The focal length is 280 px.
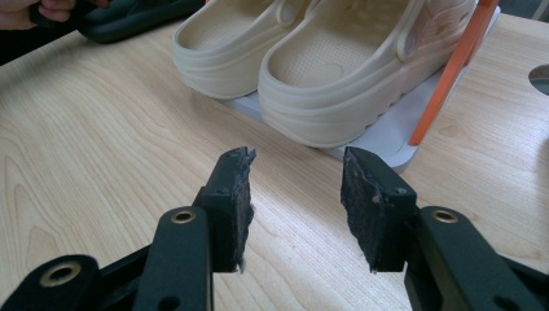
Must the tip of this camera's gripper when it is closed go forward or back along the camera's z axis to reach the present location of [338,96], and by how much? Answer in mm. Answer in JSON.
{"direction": "forward", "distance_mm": 65}

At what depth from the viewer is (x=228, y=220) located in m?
0.07

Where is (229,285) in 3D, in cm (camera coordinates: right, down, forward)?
(-2.7, 8.1, 17.3)

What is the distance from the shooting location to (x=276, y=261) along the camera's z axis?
17.8 cm

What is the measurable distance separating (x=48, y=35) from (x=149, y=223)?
41.7 cm

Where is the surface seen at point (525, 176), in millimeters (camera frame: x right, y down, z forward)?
(169, 15, 188)

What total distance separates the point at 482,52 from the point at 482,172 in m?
0.15

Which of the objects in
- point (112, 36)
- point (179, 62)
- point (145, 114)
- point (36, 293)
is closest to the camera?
point (36, 293)

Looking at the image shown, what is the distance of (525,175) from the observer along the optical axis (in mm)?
189

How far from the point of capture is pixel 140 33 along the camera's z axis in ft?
1.31

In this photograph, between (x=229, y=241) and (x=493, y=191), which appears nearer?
(x=229, y=241)

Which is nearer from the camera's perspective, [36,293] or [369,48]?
[36,293]

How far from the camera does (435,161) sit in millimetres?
205

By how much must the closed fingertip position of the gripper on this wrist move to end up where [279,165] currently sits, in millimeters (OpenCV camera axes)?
(-5, 1, 111)

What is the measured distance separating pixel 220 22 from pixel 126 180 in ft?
0.57

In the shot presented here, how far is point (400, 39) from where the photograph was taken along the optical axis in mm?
184

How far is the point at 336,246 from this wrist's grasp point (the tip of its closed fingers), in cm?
8.9

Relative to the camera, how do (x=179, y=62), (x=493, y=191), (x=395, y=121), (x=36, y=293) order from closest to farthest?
(x=36, y=293) → (x=493, y=191) → (x=395, y=121) → (x=179, y=62)

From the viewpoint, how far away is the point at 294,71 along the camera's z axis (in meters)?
0.22

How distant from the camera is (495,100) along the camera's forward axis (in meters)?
0.23

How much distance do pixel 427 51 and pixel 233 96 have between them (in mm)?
163

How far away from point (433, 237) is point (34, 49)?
56.2cm

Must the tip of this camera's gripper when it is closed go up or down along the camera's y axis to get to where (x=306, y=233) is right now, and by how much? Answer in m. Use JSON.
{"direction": "down", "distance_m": 0.046}

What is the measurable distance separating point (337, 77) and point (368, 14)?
0.10 metres

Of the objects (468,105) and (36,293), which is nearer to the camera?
(36,293)

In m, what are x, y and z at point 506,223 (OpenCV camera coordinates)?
(0.143, 0.042, 0.172)

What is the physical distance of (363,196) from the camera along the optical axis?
8.7 centimetres
